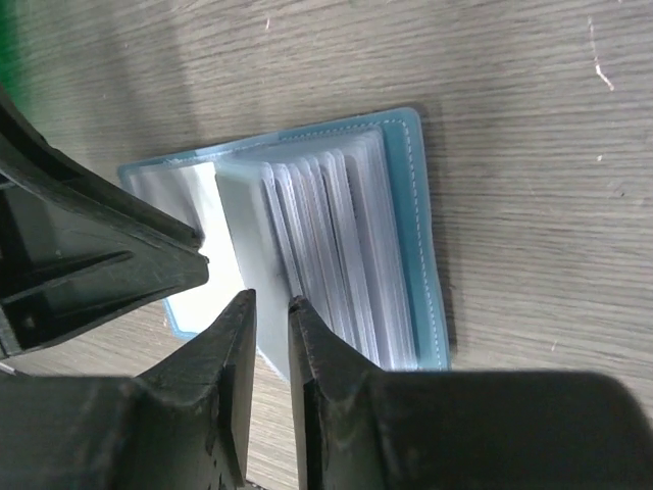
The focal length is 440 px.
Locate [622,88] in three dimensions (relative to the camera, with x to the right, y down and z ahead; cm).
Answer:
(7.9, -4.2, 12.8)

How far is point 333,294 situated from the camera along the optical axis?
161mm

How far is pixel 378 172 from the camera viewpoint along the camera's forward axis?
0.507 ft

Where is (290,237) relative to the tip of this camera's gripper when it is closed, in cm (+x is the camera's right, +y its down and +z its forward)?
(0.7, -2.3, 0.1)

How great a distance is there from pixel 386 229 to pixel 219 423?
0.11 m

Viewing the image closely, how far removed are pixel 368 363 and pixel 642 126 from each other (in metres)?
0.10

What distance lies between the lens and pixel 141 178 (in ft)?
0.74

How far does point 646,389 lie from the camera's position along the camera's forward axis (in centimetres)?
15.4

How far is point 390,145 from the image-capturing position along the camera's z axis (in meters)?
0.16

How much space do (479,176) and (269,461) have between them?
0.705 ft

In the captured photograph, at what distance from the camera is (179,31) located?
18.3 cm

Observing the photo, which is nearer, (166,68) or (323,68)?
(323,68)

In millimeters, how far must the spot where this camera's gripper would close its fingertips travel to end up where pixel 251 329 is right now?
20

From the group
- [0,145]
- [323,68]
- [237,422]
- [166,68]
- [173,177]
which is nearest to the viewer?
[237,422]

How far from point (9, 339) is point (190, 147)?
0.11 metres

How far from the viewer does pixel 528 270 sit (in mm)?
157

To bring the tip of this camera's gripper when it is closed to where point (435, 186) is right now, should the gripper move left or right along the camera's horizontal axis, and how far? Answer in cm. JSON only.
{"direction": "right", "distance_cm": 5.7}

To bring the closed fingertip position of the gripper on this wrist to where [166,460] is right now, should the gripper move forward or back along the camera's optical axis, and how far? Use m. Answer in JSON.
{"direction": "back", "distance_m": 0.101}

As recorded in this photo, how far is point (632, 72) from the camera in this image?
0.13m

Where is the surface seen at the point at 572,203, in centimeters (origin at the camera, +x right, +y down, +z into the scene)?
(7.5, -1.3, 14.3)

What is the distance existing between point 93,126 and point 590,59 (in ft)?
0.73

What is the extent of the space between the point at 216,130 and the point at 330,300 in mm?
93

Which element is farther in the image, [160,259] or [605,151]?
[160,259]

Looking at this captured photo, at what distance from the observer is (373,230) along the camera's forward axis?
0.526ft

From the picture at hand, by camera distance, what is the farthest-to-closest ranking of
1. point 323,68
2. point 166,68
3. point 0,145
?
1. point 166,68
2. point 323,68
3. point 0,145

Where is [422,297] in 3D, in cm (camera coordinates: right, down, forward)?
(3.6, 2.0, 17.2)

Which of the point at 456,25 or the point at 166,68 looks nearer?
the point at 456,25
